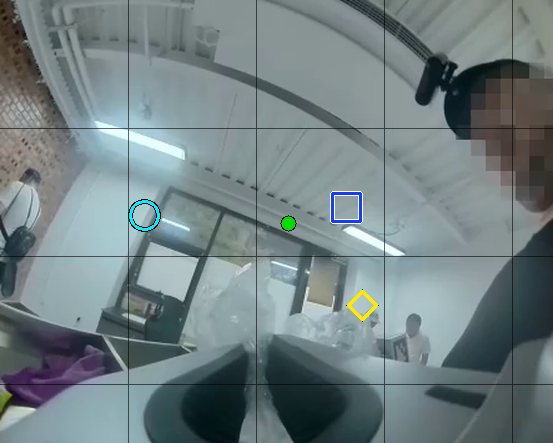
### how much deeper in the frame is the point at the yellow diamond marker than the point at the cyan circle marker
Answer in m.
0.91

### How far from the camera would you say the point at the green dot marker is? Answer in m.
2.99

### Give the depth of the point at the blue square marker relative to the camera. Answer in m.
2.63

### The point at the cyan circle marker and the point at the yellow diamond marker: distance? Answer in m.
3.66

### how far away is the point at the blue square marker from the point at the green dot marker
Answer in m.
0.90

